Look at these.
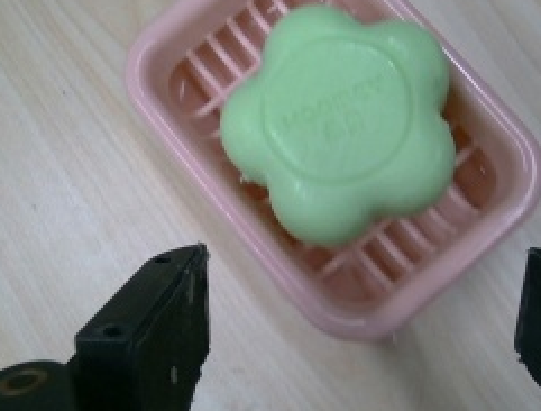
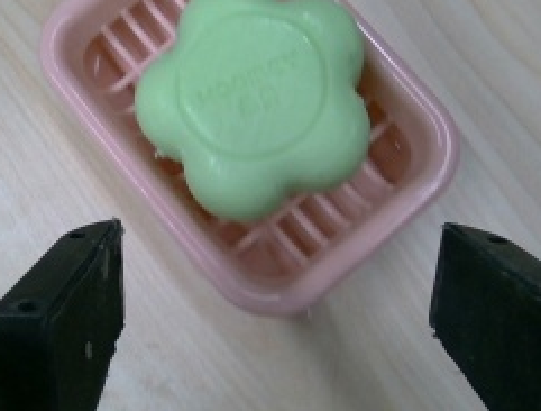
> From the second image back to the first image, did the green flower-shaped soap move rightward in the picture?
yes
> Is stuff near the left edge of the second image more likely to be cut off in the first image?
no
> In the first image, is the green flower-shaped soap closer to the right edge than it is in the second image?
yes
